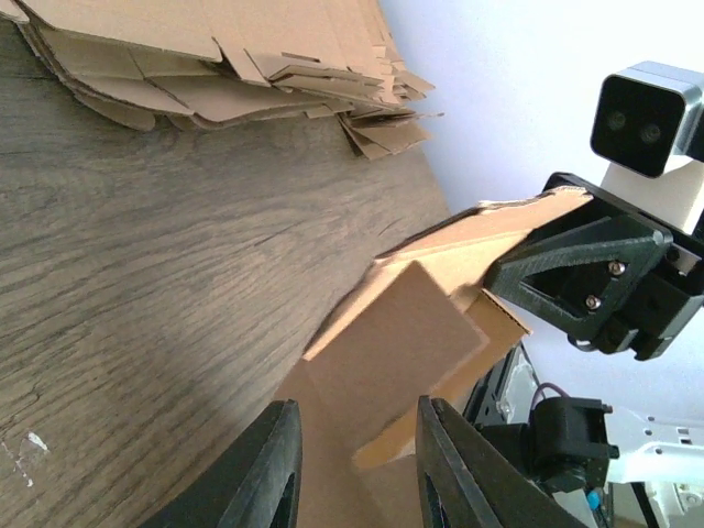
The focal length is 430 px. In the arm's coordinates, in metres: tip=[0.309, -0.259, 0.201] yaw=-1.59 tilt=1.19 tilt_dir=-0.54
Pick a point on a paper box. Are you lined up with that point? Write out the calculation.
Paper box: at (419, 329)
Going straight down, the gripper lands at: (45, 466)
Gap right in the image ≈ 0.029 m
Gap up in the image ≈ 0.031 m
Image right, in the arm's axes = (cos(yaw), sin(yaw)) = (cos(-1.59), sin(-1.59)) = (-0.019, -1.000)
Image up, in the arm's axes = (-sin(yaw), cos(yaw)) = (1.000, -0.019)
Move = gap right × image right + gap up × image up = 0.029 × (-0.019, -1.000) + 0.031 × (1.000, -0.019) = (0.030, -0.030) m
New position = tip + move = (0.309, -0.259) + (0.030, -0.030) = (0.339, -0.289) m
Length of the move = √(0.030² + (-0.030)²) = 0.042 m
Lined up (within 0.02 m)? 0.042 ≥ 0.02, so no
